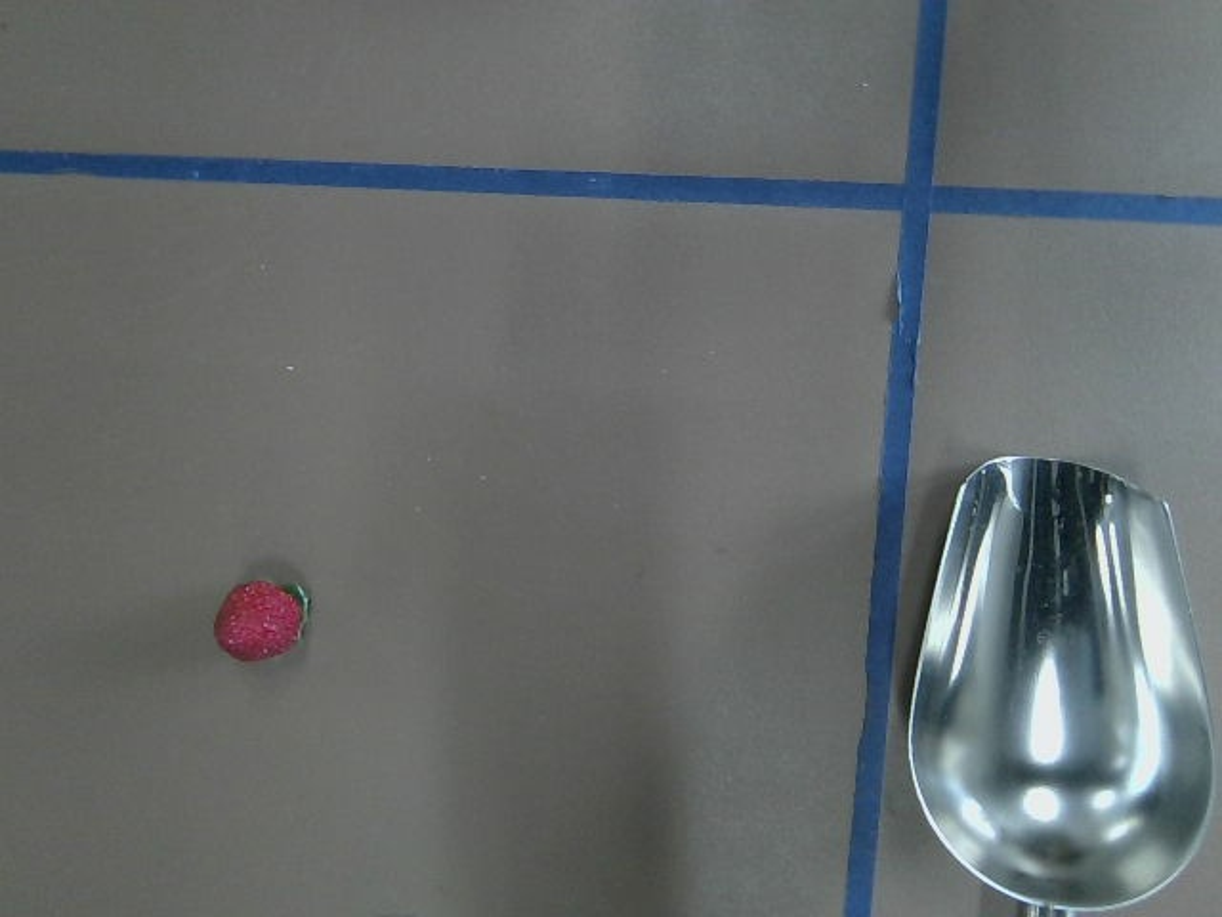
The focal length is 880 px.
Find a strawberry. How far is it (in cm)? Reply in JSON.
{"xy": [260, 619], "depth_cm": 33.8}
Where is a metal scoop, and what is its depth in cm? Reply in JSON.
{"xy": [1062, 746], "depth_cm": 30.6}
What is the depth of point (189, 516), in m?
0.365
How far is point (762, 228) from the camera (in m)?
0.339
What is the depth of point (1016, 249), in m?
0.330
